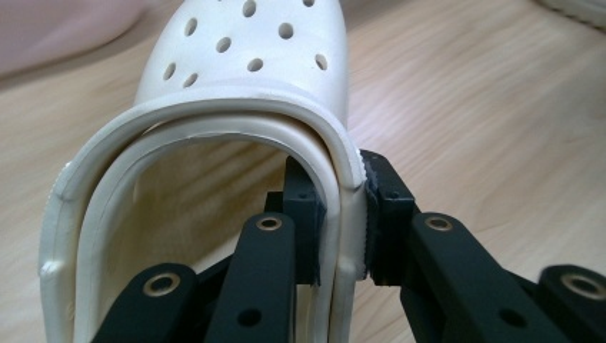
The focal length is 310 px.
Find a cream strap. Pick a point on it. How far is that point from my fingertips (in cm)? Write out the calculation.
Where the fingertips would meet: pixel (329, 192), depth ≈ 11.4 cm
Cream strap: pixel (240, 103), depth ≈ 7.9 cm
Forward = object depth - fingertip depth = 7.9 - 11.4 = -3.5 cm
Right of the fingertips ≈ -2.5 cm
Down from the fingertips ≈ -2.5 cm
Total distance = √(forward² + right² + down²) = √((-3.5)² + (-2.5)² + (-2.5)²) = 5.0 cm
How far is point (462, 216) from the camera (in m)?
0.216
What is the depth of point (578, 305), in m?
0.053
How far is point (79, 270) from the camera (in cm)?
8.7
